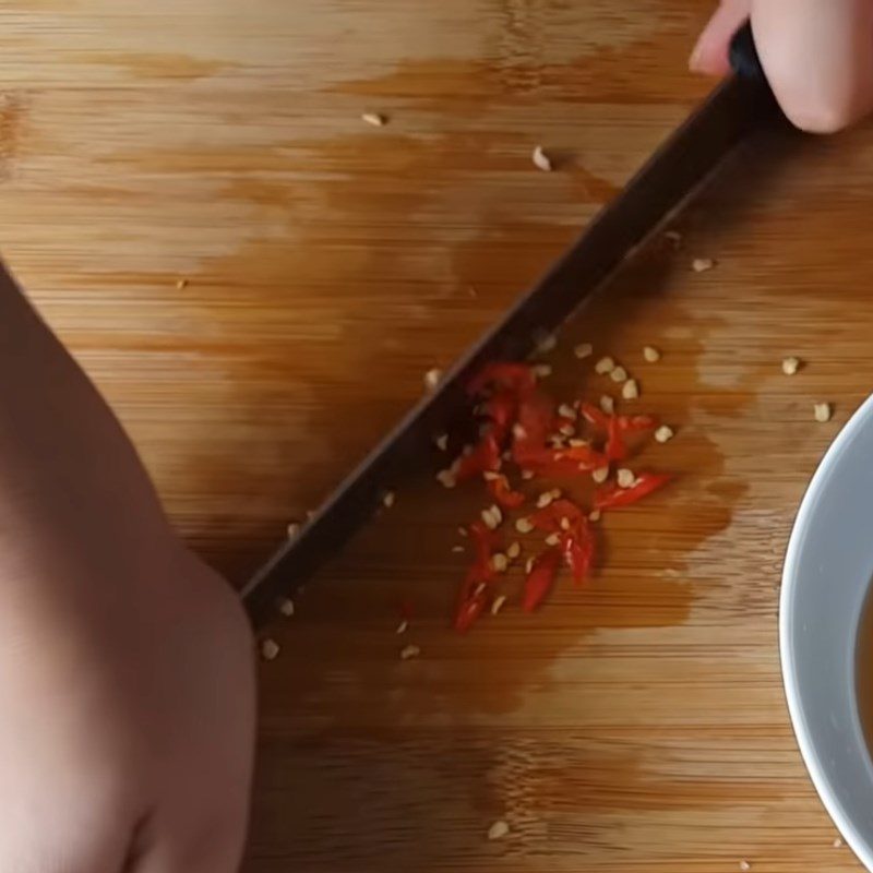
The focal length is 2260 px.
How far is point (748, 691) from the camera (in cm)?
52.6
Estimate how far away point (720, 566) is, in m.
0.53
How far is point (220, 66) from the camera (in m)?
0.56
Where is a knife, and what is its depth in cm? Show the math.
Position in the image: (530, 315)
Endpoints: (251, 617), (762, 71)
Size in pixels = sqrt((762 - 251)**2 + (617 - 71)**2) = 748 px
True size ~ 17.7 cm
Depth = focal length * true size / size in pixels = 2260 * 17.7 / 748 = 53.5 cm
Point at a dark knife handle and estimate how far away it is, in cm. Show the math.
Position in the image: (745, 55)
Endpoints: (740, 27), (753, 80)
Size in pixels = sqrt((753 - 740)**2 + (80 - 27)**2) = 55 px
True size ~ 1.3 cm
Depth = focal length * true size / size in pixels = 2260 * 1.3 / 55 = 53.4 cm
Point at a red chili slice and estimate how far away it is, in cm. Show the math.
Position in the image: (630, 493)
Endpoints: (594, 503), (670, 476)
Size in pixels = sqrt((670 - 594)**2 + (503 - 476)**2) = 81 px
True size ~ 1.9 cm
Depth = focal length * true size / size in pixels = 2260 * 1.9 / 81 = 53.0 cm
